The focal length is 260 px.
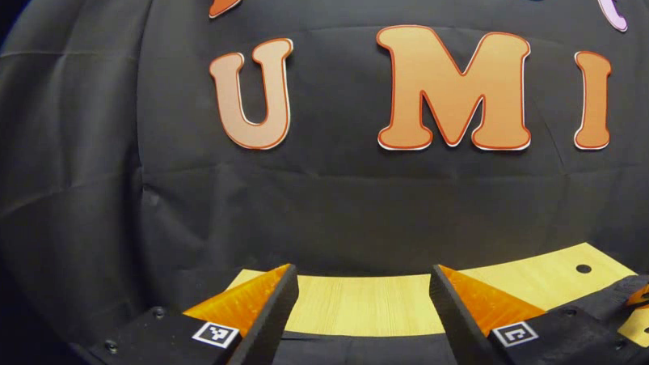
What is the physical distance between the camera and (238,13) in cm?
53.3

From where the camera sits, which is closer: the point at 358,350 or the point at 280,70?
the point at 358,350

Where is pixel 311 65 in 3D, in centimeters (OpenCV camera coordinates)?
(-3.7, -29.8, 53.0)

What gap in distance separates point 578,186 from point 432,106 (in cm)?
48.6

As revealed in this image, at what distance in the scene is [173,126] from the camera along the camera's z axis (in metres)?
0.658

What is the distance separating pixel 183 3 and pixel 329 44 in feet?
1.815

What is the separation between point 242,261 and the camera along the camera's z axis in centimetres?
76.2

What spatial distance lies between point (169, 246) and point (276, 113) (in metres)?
0.581

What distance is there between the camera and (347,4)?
1.521 ft

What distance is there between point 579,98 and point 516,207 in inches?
14.41

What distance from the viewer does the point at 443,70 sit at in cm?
44.8

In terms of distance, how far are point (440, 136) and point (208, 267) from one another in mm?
817

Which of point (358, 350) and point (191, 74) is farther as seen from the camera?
point (191, 74)

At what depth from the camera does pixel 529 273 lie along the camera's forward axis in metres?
0.491

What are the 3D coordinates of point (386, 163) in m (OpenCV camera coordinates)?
(0.134, -0.045, 0.544)

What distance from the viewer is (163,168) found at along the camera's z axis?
2.286ft

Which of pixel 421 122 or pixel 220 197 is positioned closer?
pixel 421 122

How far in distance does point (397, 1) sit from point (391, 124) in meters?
0.335

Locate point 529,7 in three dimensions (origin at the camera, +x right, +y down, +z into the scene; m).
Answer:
(0.491, -0.486, 0.337)

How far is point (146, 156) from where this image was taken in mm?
681

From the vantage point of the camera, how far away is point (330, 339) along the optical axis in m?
0.438
